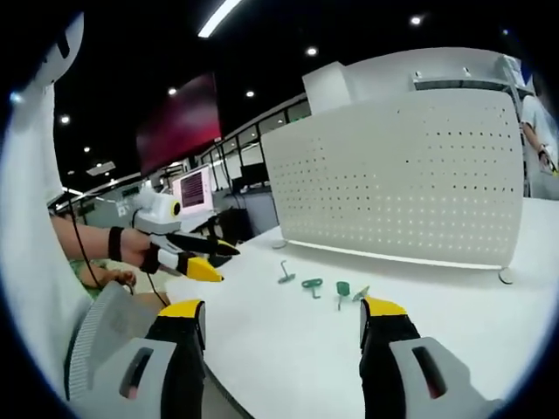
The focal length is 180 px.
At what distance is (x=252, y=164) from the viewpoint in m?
2.992

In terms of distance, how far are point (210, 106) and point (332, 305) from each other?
776 mm

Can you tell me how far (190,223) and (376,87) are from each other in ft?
9.459

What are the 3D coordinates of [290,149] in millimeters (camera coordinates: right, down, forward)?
(22, -188, 500)

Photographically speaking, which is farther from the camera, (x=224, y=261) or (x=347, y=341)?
(x=224, y=261)

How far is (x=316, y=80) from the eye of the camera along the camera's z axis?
234.2cm

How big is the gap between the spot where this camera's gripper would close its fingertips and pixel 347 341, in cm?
18.0

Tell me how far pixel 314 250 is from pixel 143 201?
1.493 ft

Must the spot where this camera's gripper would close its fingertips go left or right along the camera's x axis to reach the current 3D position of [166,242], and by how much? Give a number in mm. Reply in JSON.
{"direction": "left", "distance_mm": 180}

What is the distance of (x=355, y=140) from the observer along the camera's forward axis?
1.193ft

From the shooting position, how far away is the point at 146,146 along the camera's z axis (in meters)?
0.733

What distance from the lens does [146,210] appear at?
0.772 feet

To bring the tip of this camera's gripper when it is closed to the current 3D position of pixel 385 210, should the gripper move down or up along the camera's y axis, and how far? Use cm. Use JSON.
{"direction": "up", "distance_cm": 6.7}

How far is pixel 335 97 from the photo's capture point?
2.256 meters

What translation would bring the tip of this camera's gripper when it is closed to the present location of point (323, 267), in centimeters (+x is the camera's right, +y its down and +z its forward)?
(9.1, 7.3, 31.1)

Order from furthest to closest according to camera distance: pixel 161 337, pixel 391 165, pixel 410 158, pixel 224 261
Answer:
pixel 224 261 → pixel 391 165 → pixel 410 158 → pixel 161 337

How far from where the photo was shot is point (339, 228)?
474mm

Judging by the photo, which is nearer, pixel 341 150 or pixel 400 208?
pixel 400 208

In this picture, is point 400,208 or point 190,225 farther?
point 190,225

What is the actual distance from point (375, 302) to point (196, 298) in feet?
1.443

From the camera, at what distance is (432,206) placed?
0.284m

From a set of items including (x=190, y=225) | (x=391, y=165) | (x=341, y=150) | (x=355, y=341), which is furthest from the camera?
(x=190, y=225)

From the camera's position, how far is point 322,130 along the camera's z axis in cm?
40.9

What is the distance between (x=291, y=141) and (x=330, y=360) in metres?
0.505

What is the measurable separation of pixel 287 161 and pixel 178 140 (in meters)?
0.536

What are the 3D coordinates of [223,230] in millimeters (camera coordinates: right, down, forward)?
(-950, 238, 2854)

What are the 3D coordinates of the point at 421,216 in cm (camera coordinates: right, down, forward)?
(29.2, 0.2, 30.8)
